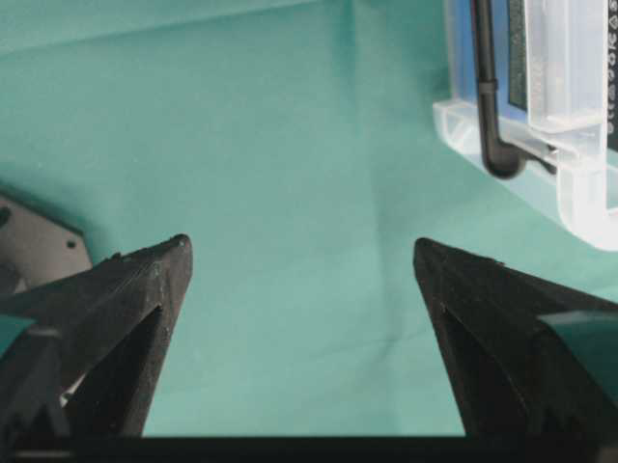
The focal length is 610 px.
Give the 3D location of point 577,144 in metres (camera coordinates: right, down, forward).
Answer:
(0.109, -0.032, 0.240)

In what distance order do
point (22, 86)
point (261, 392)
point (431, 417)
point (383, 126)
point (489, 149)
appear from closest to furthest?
point (489, 149) < point (22, 86) < point (383, 126) < point (261, 392) < point (431, 417)

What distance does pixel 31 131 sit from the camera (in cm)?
35.8

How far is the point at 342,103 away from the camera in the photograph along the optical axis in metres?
0.386

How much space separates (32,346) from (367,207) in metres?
0.338

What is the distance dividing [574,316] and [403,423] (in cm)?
42.7

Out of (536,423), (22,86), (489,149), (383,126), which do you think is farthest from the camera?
(383,126)

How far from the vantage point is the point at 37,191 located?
1.217ft

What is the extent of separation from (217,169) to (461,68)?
0.165m

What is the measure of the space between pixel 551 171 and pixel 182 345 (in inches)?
10.75

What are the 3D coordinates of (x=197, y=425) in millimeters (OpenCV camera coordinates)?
(-76, 150, 462)

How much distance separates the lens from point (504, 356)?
0.356 ft

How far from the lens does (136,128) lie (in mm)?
368

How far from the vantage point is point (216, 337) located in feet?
1.428

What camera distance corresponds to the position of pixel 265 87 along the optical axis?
37.3cm

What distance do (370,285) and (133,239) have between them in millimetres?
168

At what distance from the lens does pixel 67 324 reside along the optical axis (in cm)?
9.9

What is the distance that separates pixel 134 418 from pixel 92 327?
0.033 m

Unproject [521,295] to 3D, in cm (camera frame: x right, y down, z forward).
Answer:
(4.1, 1.3, 11.4)

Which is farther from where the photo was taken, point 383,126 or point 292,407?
point 292,407

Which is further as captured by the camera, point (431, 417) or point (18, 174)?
point (431, 417)

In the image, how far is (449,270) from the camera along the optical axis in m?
0.135

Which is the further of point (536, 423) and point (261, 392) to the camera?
point (261, 392)
